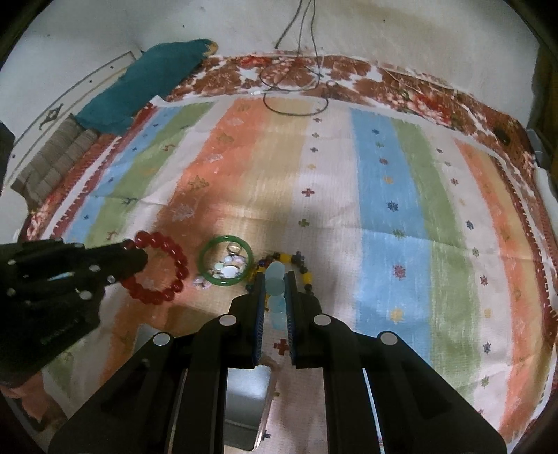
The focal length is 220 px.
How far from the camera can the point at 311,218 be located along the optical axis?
0.31 metres

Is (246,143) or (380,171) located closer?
(380,171)

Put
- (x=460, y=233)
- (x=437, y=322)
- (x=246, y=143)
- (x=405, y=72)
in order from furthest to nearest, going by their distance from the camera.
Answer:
(x=405, y=72), (x=246, y=143), (x=460, y=233), (x=437, y=322)

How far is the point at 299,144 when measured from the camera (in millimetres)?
401

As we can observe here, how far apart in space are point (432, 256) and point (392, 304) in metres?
0.11

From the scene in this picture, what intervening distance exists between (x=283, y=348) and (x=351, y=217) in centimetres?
20.0

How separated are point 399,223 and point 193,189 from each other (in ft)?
1.12

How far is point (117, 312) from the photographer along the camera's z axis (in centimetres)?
22.4

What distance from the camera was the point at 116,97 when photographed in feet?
1.62

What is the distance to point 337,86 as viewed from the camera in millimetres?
558

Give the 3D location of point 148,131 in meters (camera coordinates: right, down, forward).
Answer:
(-0.375, -0.279, 0.490)

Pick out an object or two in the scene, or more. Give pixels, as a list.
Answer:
- pale blue bead bracelet (276, 286)

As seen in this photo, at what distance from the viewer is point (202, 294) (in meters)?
0.25

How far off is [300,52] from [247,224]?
0.79 metres

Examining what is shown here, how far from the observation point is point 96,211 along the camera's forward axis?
1.105 feet

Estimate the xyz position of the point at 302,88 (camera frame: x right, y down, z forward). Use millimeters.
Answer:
(73, -430, 557)

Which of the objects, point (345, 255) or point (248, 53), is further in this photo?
point (248, 53)

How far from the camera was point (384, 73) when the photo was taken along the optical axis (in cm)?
56.5
